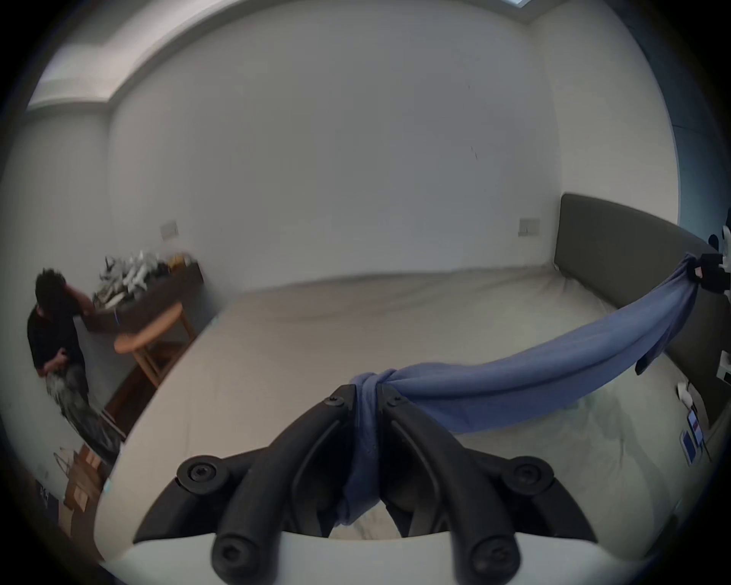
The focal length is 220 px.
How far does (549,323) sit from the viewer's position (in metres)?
0.617

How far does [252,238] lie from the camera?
1028 millimetres

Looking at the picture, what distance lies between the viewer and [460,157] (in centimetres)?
86.3

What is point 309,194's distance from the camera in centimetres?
94.4

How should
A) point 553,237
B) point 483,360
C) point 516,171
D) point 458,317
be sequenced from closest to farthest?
point 483,360 → point 458,317 → point 516,171 → point 553,237

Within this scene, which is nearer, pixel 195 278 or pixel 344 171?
pixel 344 171

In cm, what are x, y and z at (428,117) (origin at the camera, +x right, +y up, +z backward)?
(29.8, 83.4, -77.6)

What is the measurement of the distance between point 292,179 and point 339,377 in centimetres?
89.4

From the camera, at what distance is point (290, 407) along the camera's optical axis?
17.62 inches

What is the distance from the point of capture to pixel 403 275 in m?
1.069

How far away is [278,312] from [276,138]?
0.827 m

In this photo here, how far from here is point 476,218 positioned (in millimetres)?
1000

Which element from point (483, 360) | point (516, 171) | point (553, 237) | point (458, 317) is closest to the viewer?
point (483, 360)

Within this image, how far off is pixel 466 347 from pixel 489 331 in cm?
12.5

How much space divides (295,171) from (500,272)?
1.177 metres

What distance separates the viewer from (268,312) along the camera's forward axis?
33.64 inches

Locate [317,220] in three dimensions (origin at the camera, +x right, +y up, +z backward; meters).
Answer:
(-0.236, 0.357, -1.003)

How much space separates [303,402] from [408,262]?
0.858 m

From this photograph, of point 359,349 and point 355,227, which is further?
point 355,227

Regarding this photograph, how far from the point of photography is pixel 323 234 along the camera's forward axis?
1035 millimetres

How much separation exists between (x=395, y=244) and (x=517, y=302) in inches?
25.14

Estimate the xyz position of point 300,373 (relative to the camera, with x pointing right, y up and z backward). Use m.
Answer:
(-0.179, -0.219, -0.547)
